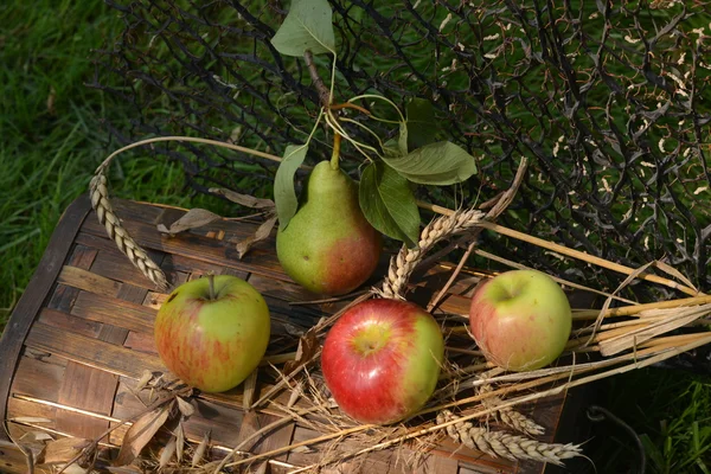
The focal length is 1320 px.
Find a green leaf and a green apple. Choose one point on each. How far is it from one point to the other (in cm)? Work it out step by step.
Green leaf: pixel (435, 164), depth ≈ 87.8 cm
Green apple: pixel (213, 332), depth ≈ 84.6 cm
Difference across the image ≈ 18.1 cm
Depth difference = 87.8 - 84.6 = 3.2 cm
Total distance = √(difference across the image² + depth difference²) = √(18.1² + 3.2²) = 18.4 cm
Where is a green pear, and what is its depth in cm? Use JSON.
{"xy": [328, 236], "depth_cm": 88.5}
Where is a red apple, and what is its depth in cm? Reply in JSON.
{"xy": [383, 360], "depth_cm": 81.5}
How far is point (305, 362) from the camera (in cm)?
87.9
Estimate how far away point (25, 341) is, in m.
0.934
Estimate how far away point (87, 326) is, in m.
0.934
